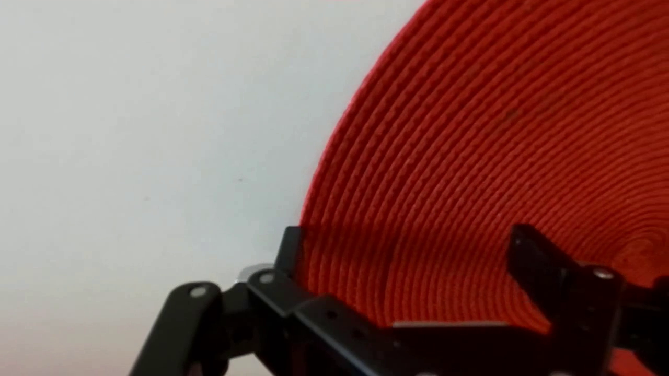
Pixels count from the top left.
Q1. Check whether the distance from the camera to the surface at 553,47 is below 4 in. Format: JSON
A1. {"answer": false}

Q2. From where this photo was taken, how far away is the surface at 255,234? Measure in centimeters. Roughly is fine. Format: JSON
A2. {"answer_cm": 16}

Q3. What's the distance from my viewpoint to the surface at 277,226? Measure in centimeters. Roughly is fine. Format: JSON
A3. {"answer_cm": 16}

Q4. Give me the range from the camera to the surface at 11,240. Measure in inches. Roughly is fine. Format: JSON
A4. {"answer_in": 6}

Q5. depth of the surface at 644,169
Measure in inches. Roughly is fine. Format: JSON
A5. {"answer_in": 7}

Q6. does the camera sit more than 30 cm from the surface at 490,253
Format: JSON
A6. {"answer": false}

